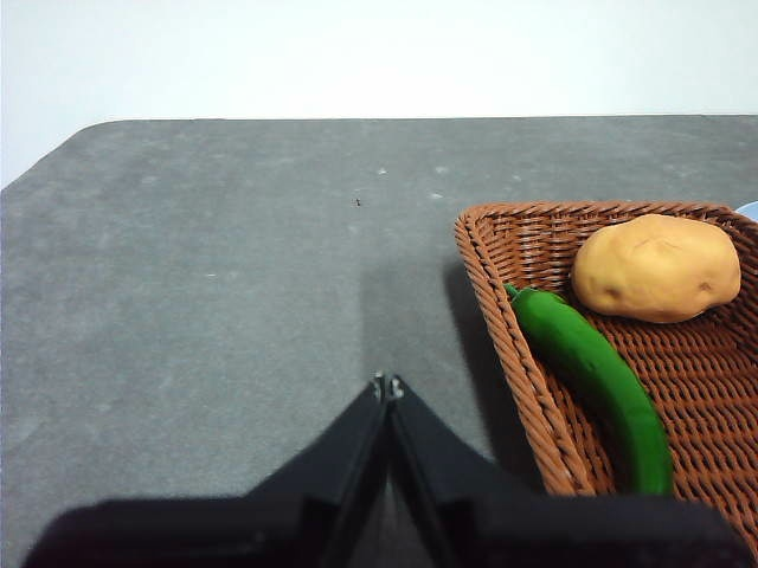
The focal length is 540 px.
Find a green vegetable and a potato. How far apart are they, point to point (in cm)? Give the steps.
Green vegetable: at (575, 349), depth ~ 26.8 cm
Potato: at (659, 269), depth ~ 29.8 cm
Offset in the image plane ~ 7.0 cm
Depth offset = 29.8 - 26.8 = 3.0 cm
Total distance = sqrt(offset in the image plane**2 + depth offset**2) = sqrt(7.0**2 + 3.0**2) = 7.6 cm
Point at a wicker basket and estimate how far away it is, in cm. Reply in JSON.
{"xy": [695, 366], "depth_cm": 29.9}
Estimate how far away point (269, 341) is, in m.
0.331
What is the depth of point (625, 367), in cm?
25.5
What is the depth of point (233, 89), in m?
0.707
